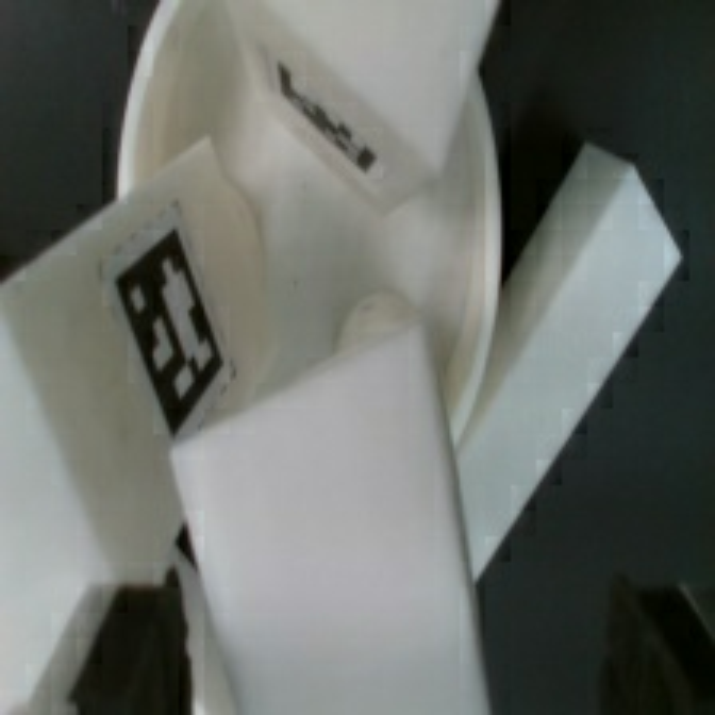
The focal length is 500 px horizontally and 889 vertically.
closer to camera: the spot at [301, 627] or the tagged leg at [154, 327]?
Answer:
Closer: the spot at [301, 627]
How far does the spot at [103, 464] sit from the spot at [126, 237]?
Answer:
roughly 1.1 inches
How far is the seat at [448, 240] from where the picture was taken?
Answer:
6.0 inches.
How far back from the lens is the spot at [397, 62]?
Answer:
The camera is 2.6 inches from the spot at [397, 62].
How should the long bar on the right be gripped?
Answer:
Across its narrow width
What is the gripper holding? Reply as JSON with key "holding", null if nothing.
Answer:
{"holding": null}
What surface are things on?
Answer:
A dark, plain surface
